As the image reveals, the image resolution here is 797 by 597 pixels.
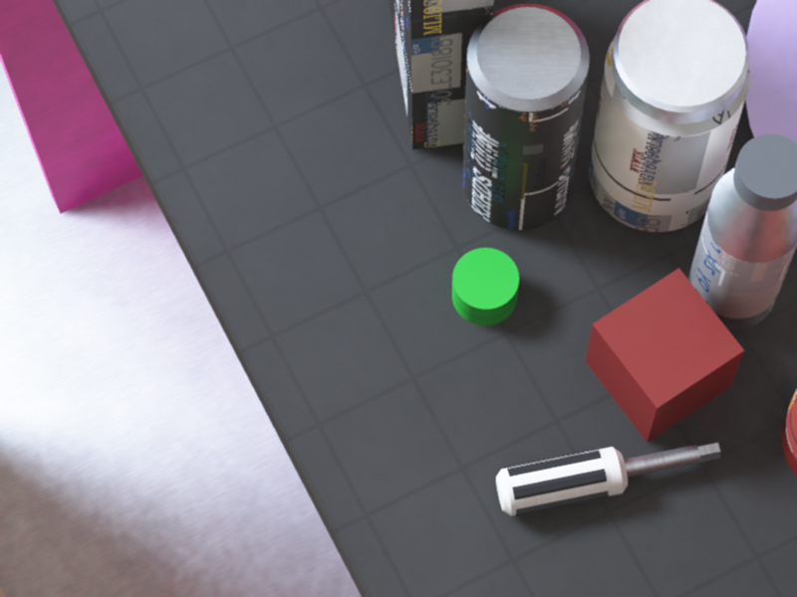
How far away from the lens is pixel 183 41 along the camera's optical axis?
3.662 feet

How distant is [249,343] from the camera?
105.4 centimetres

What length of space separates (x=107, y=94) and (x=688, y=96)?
1.017ft

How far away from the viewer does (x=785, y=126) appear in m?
1.08

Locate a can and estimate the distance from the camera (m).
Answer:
[523,114], 0.957 m

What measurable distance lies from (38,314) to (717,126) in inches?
41.79

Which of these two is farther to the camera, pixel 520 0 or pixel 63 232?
pixel 63 232

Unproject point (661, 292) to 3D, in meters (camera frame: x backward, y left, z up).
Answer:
(-1.009, -0.119, 0.003)

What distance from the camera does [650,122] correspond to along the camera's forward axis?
38.23 inches

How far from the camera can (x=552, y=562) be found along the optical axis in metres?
1.01

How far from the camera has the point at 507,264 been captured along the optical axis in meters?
1.04

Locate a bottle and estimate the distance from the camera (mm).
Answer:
(749,233), 959 mm

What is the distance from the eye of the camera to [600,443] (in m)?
1.03

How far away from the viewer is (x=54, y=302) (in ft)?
6.34

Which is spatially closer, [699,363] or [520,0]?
[699,363]

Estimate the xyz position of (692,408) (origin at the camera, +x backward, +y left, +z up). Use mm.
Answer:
(-1032, -137, -51)

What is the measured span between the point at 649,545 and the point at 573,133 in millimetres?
191

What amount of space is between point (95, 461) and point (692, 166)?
0.98 metres

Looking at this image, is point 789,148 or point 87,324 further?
point 87,324
